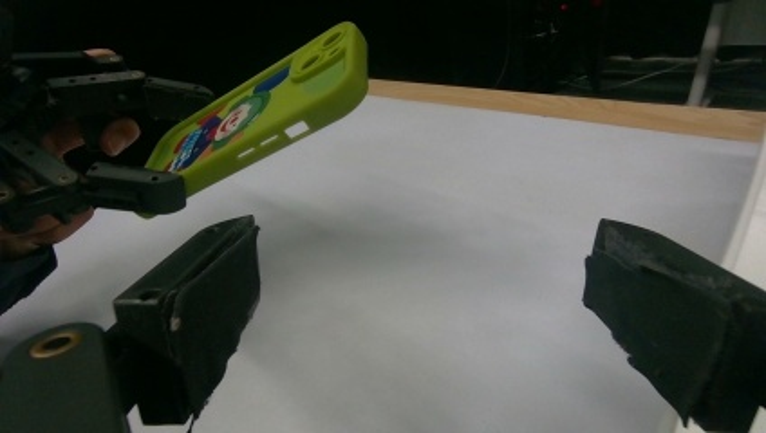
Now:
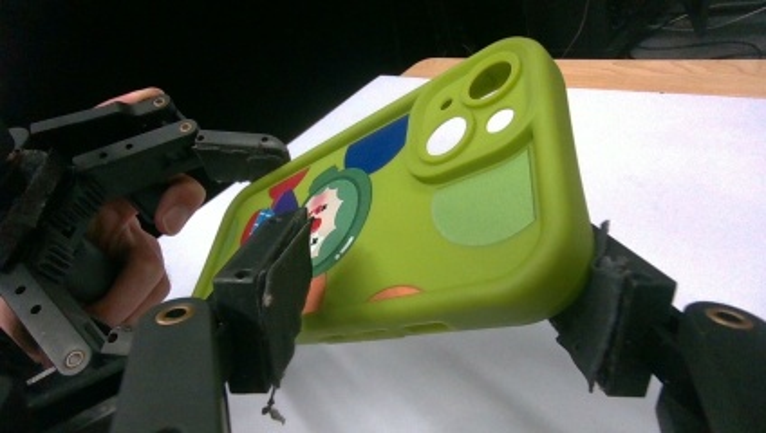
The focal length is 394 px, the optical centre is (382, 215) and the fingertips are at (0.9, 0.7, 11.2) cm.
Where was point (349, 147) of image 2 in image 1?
[257, 85]
